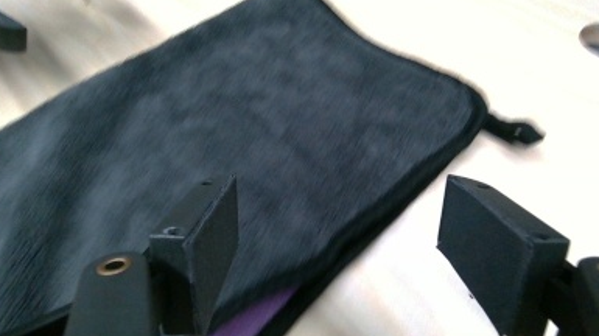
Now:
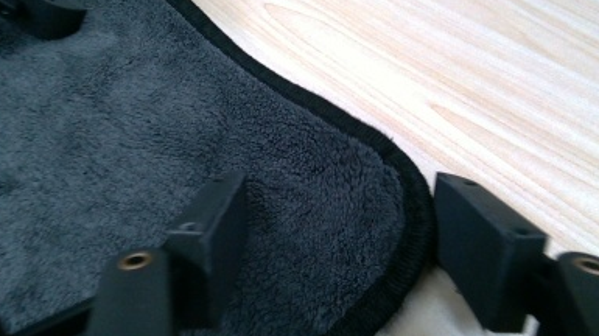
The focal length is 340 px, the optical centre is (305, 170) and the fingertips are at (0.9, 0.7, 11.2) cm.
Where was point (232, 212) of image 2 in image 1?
[397, 79]
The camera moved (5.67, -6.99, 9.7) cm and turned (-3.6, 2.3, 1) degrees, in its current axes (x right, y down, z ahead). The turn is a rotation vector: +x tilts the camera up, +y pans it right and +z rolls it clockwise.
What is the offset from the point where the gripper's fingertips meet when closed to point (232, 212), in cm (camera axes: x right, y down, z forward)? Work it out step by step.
Same point in image 1: (397, 79)
Lens distortion: small
With the camera's turn undone = (397, 79) rotated by (3.6, -2.3, -1) degrees = (382, 55)
Parallax in y = 55 - 212 = -157 px
Pixels from centre = 55 - 170 = -115 px
Depth = (focal length * move down - pixels from centre * move ahead) / parallax = (340 * (-6.99) - (-115) * 9.7) / (-157) = (-2376.6 - (-1115.5)) / (-157) = -1261.1 / (-157) = 8.0 cm
Right of the camera = (x - centre x) * depth / focal length = (232 - 305) * 8.0 / 340 = -1.7 cm
Down from the camera = (y - centre y) * depth / focal length = (212 - 170) * 8.0 / 340 = 1.0 cm
From the fingertips = (right, down, depth) - fingertips = (-1.7, 1.0, 8.0) - (0.9, 0.7, 11.2) = (-2.6, 0.3, -3.2) cm
Would the fingertips close on that exact spot? maybe
